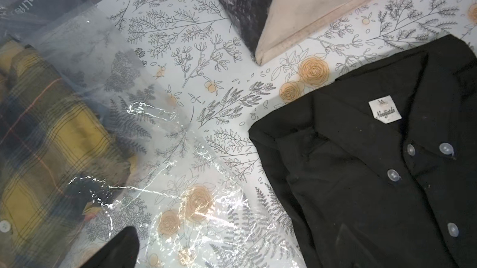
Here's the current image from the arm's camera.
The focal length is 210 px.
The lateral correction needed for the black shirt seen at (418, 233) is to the right.
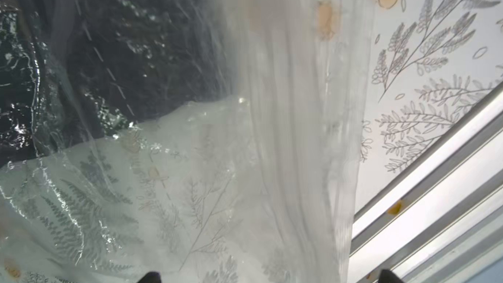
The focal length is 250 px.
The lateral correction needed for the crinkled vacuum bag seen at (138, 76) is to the left.
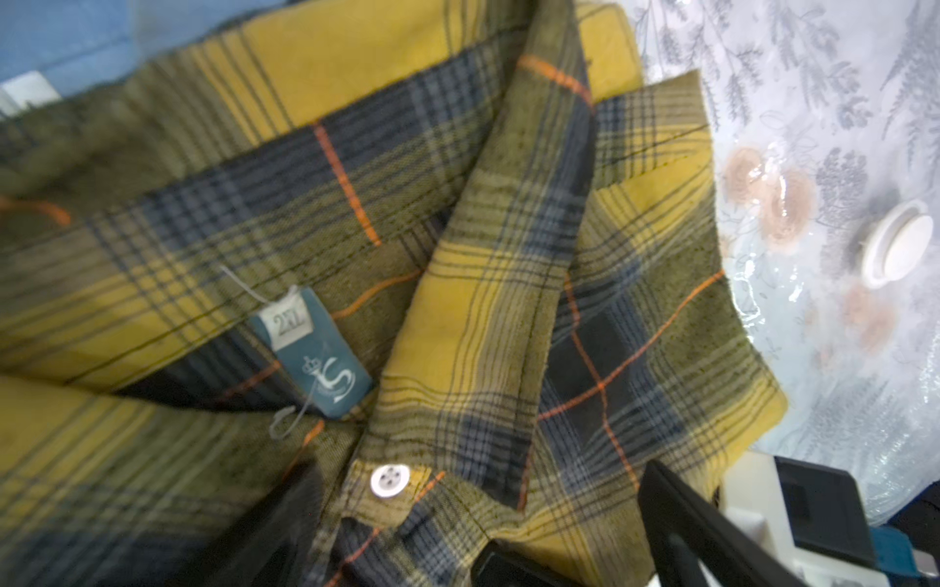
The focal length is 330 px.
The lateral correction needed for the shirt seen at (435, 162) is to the left.
